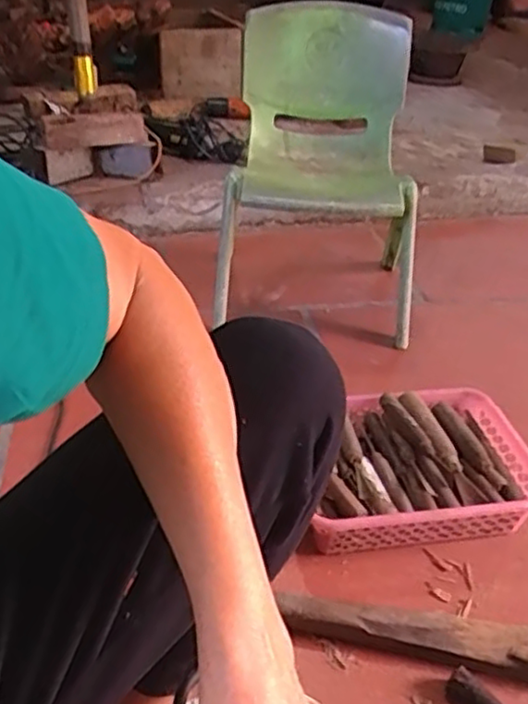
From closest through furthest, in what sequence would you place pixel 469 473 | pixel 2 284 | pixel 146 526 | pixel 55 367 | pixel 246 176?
pixel 2 284
pixel 55 367
pixel 146 526
pixel 469 473
pixel 246 176

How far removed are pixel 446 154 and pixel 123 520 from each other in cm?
178.5

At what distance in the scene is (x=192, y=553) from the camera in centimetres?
31.6

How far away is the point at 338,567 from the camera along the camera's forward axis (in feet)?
2.669

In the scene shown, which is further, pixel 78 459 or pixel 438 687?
pixel 438 687

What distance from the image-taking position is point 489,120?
226.3 centimetres

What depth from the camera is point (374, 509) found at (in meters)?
0.813

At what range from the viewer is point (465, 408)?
97.6cm

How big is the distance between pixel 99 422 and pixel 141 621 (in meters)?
0.122

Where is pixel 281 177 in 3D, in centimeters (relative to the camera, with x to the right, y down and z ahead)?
(3.1, -30.8, 121.5)

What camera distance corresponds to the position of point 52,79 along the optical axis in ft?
7.067

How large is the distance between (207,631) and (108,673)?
5.92 inches

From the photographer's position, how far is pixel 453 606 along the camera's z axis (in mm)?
777

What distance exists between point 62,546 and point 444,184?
1.477 meters

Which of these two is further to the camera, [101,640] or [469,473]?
[469,473]

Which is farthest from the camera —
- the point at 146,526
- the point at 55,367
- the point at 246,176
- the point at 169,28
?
the point at 169,28

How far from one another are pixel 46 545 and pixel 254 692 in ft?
0.620

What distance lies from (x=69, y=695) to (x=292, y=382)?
0.229 m

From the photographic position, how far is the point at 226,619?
29.2 centimetres

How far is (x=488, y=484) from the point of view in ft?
2.804

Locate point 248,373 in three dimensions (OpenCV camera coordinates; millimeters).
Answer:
(-10, 13, 420)

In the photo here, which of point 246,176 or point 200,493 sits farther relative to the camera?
point 246,176

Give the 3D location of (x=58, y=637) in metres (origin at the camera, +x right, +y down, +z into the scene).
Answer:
(-0.122, 0.170, 0.398)
